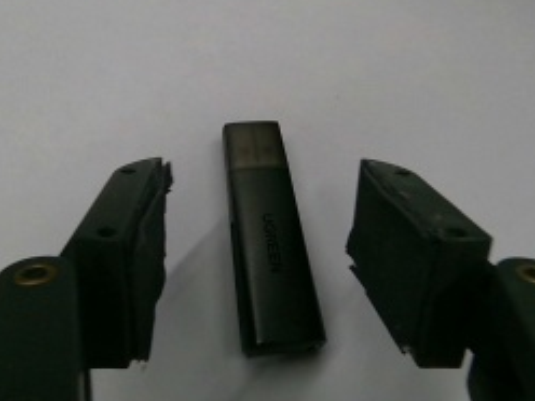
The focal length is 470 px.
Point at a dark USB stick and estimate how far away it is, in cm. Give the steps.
Pixel: (277, 292)
Edges: (234, 242), (300, 231)
Span in the image = sqrt((300 - 234)^2 + (242 - 231)^2) = 67 px
Physical span ≈ 1.6 cm
Depth = focal length * physical span / span in the image = 470 * 1.6 / 67 = 11.2 cm
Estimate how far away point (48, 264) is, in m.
0.067
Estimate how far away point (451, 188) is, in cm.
13.3
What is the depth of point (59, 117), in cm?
13.6
